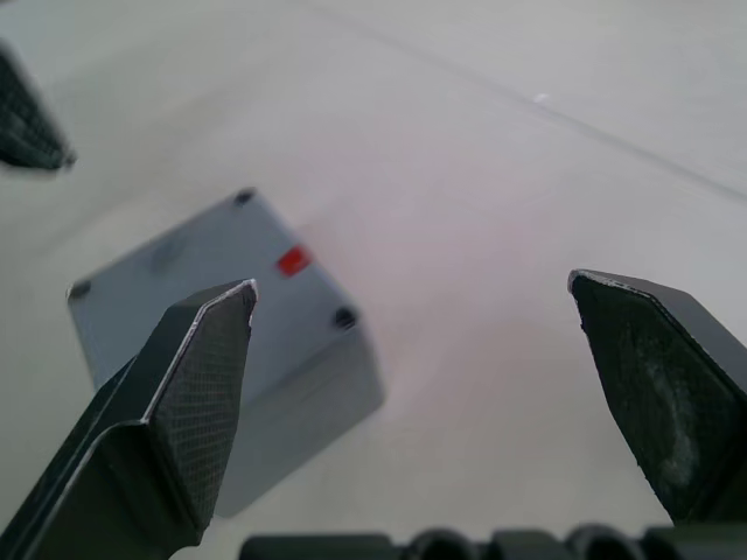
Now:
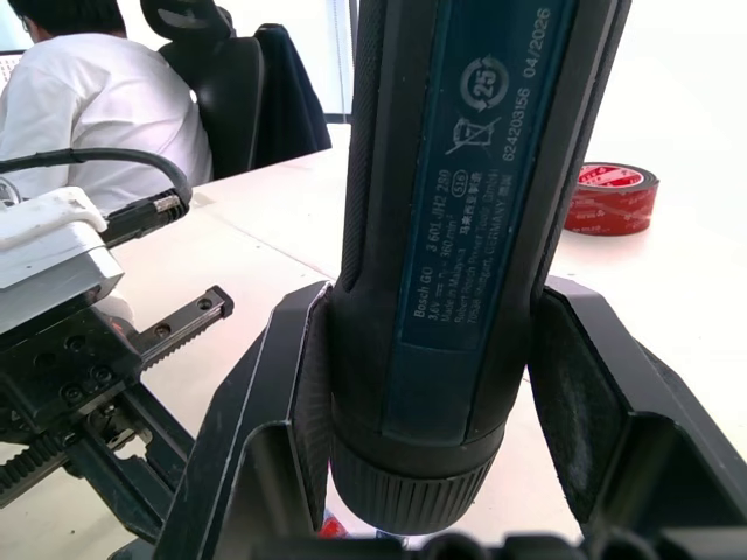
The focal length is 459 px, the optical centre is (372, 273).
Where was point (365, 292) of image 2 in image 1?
moved
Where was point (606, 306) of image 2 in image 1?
on the gripper
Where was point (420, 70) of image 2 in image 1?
moved
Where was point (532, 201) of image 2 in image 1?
moved
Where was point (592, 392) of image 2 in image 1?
on the gripper
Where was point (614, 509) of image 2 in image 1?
on the gripper
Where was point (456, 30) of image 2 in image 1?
moved
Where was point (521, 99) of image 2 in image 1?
moved
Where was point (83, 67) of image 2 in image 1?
out of view
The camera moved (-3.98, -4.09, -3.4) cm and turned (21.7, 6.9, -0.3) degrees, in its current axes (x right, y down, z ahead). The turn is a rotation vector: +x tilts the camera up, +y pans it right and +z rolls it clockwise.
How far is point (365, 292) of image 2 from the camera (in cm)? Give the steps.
Same point in image 1: it moved, so can't triangulate
Estimated depth ~ 7.3 cm
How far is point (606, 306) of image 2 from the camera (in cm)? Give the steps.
Same point in image 1: it moves with the camera, so can't triangulate
Estimated depth ~ 7.2 cm
